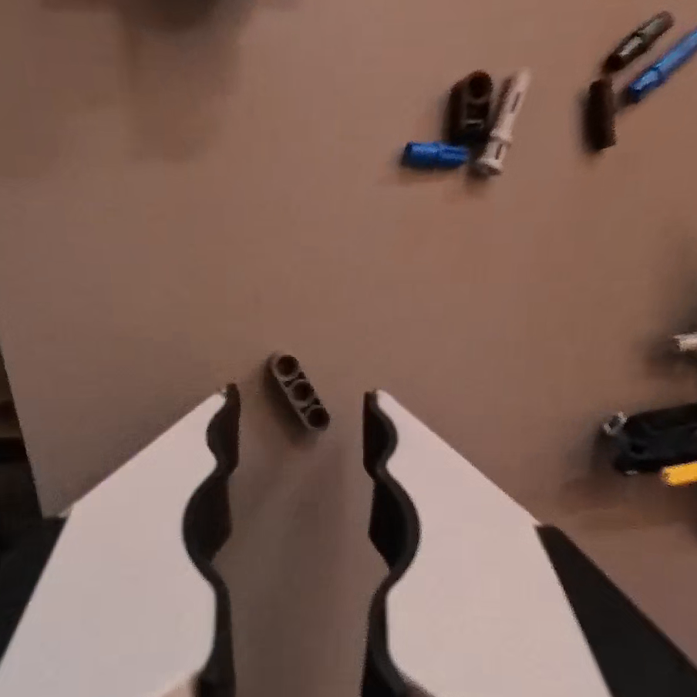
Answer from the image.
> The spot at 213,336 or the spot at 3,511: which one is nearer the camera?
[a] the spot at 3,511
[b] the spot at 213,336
b
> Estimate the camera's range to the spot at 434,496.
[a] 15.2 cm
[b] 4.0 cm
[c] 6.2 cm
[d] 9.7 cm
d
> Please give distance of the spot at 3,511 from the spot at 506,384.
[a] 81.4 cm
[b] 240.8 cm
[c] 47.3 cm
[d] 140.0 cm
a
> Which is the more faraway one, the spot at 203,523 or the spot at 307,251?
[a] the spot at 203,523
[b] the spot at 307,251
b
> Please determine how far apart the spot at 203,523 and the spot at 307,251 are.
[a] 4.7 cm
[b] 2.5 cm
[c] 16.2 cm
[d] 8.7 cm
d
